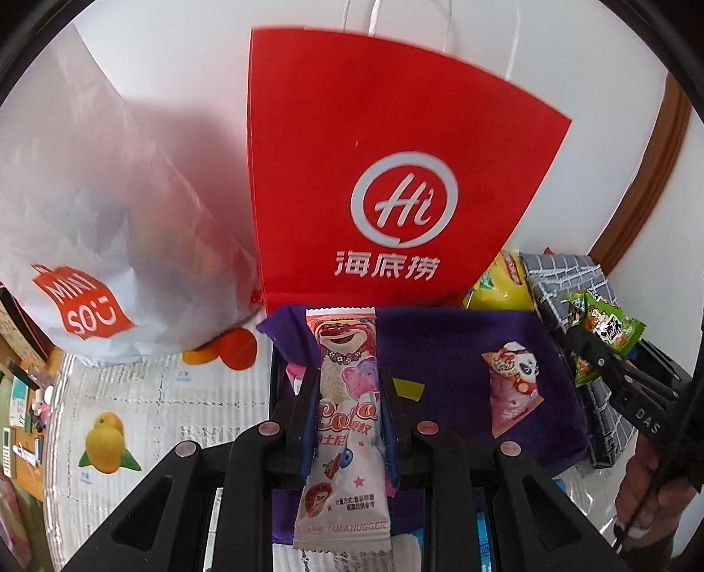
Report the depth value at the spot at pixel [320, 465]. Around 7.5 centimetres.
If I'm looking through this camera, how far away is the spot at pixel [582, 270]? Roughly 36.8 centimetres from the viewpoint.
How far is the spot at pixel [567, 260] from the spot at pixel [556, 252]? 9.2 centimetres
whether the spot at pixel [195, 469] is farther from the viewer than the spot at pixel [351, 444]
(Y/N) N
Between the spot at pixel [556, 252] and the spot at pixel [455, 151], which is at greater depth? I'd go with the spot at pixel [556, 252].
The spot at pixel [320, 465] and the spot at pixel [351, 444]: distance? roughly 1.2 centimetres
